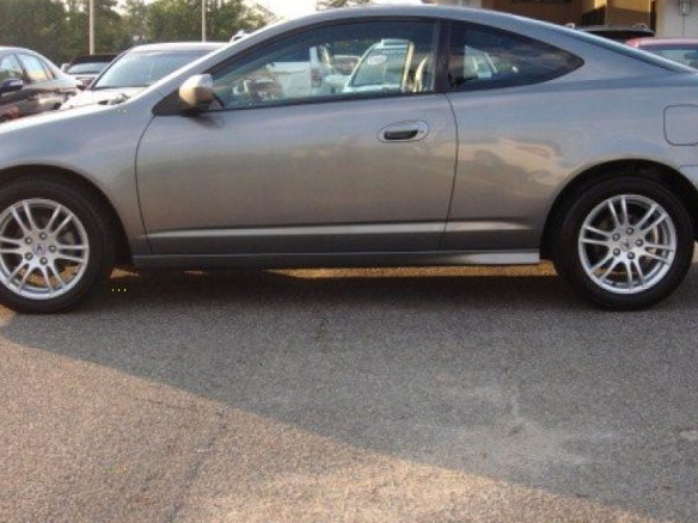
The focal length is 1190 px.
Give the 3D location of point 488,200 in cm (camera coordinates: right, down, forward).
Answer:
(71, -31, 605)

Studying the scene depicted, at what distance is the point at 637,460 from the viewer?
4.09 meters

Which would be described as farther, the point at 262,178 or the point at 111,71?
the point at 111,71

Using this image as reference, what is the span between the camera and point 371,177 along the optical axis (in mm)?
5998

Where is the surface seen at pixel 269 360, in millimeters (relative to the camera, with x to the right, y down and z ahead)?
(-356, 441, 5358)

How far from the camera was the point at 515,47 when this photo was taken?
6243mm

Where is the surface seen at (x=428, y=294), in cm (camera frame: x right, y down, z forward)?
(44, 18, 665)

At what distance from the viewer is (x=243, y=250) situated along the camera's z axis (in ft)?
20.1

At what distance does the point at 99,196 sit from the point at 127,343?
2.96 feet

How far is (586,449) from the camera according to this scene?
419 cm

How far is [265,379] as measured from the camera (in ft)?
16.6

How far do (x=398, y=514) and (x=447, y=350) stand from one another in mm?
1888

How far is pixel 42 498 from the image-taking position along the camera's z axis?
3777mm

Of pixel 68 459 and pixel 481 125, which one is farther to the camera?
pixel 481 125

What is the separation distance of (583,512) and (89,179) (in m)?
3.35

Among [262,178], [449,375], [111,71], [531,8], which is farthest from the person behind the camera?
[531,8]

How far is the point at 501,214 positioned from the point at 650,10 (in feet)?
127

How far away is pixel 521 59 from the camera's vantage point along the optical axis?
20.4ft

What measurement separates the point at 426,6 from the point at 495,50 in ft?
1.50

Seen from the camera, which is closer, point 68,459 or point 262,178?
point 68,459

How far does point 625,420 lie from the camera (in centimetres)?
449

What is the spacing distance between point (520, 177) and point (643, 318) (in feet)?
3.12

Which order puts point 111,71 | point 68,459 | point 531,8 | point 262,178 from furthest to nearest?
point 531,8 > point 111,71 > point 262,178 > point 68,459
